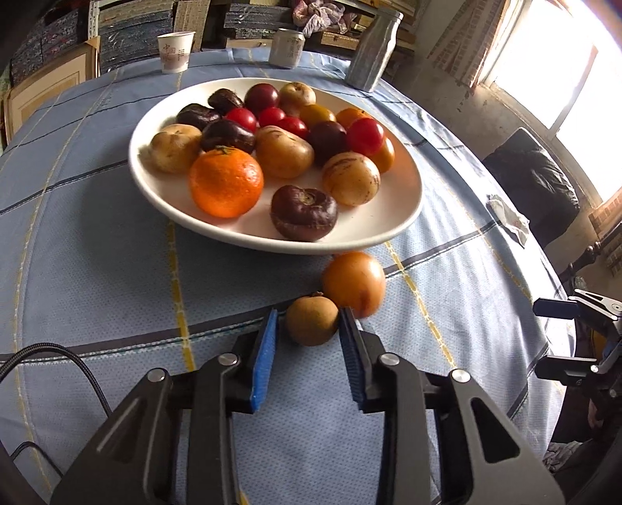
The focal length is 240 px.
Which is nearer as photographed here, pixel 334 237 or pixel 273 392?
pixel 273 392

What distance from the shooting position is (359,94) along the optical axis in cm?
38.4

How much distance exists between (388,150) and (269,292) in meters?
0.158

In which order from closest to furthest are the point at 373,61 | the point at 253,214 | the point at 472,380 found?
the point at 472,380 < the point at 253,214 < the point at 373,61

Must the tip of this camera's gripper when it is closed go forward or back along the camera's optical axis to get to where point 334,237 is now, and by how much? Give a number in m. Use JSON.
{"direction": "forward", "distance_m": 0.024}

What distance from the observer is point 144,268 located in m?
0.124

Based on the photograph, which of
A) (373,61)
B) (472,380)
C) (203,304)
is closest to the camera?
(472,380)

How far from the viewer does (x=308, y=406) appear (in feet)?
0.358

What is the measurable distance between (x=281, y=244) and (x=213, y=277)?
0.053 m

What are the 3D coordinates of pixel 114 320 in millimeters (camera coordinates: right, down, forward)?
(-114, 38, 102)

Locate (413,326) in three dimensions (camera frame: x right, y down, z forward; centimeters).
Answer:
(7.3, 4.9, 15.0)

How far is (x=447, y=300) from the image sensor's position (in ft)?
0.561

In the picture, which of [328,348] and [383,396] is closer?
[383,396]

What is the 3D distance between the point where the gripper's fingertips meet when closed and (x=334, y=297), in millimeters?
19

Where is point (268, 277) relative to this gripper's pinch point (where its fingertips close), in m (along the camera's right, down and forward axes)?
(-0.024, -0.022, 0.015)

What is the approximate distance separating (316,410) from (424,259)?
14.8 cm

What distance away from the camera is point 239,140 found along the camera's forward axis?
13.6 cm

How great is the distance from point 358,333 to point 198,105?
8.88 inches

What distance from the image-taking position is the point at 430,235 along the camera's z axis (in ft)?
0.680

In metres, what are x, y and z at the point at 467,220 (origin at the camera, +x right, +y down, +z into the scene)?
(0.196, -0.044, 0.245)

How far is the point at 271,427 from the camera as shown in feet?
0.324

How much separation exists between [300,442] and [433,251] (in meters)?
0.185

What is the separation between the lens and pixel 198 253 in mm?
140

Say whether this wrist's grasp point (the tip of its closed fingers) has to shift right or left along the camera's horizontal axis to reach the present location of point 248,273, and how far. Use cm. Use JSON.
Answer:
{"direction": "left", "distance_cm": 3.6}

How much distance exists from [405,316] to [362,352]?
0.086 meters

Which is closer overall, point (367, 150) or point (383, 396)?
point (383, 396)

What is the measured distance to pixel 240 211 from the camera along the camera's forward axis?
0.133 meters
